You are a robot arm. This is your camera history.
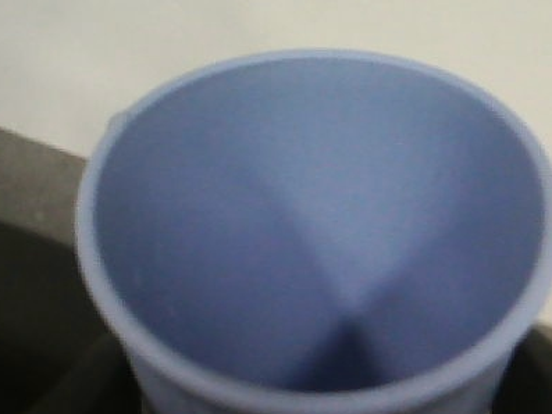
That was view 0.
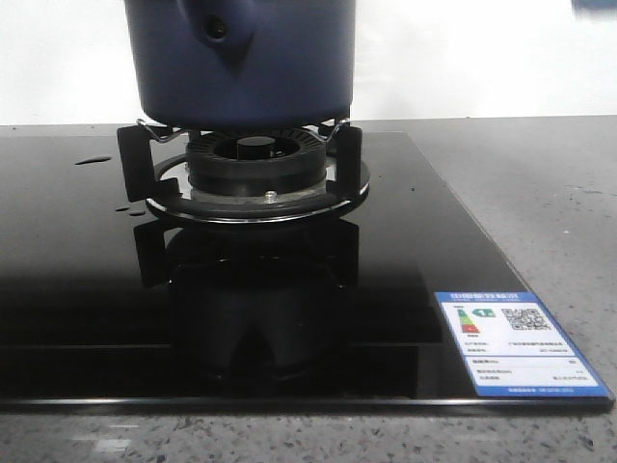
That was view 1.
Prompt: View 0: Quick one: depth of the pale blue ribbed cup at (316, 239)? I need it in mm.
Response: Roughly 159 millimetres

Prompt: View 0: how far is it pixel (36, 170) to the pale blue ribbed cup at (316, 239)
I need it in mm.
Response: Roughly 417 millimetres

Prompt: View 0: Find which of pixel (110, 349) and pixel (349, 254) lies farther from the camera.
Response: Pixel (349, 254)

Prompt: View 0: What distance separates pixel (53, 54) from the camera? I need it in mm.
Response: Roughly 498 millimetres

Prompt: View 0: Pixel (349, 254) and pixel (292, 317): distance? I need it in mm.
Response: Roughly 22 millimetres

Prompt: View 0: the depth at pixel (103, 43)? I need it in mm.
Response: Roughly 481 millimetres

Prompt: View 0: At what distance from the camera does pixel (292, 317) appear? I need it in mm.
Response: Roughly 167 millimetres

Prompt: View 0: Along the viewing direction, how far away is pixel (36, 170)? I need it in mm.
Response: Roughly 529 millimetres

